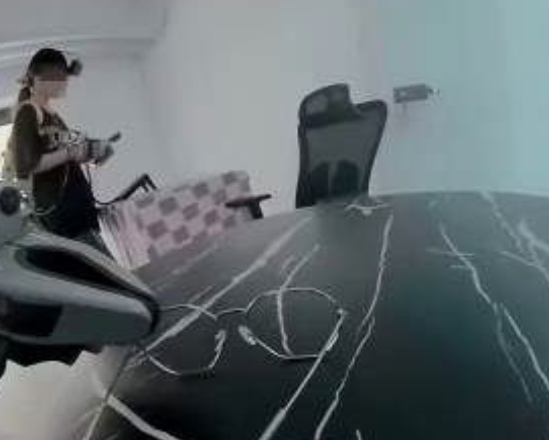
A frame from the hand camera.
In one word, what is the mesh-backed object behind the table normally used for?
Sitting

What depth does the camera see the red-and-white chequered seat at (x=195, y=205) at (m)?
about 1.44 m

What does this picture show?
A wide-angle view over a dark, white-veined tabletop with thin-framed glasses on it, part of a gripper at the left, and an office chair, a chequered seat and a standing person behind.

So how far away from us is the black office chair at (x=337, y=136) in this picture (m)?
about 1.46 m

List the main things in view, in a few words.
Glasses, table, office chair, chequered seat, person, gripper

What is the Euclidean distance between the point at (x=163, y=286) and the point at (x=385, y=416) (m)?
about 0.31 m

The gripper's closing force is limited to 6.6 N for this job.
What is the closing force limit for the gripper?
The closing force limit is 6.6 N.

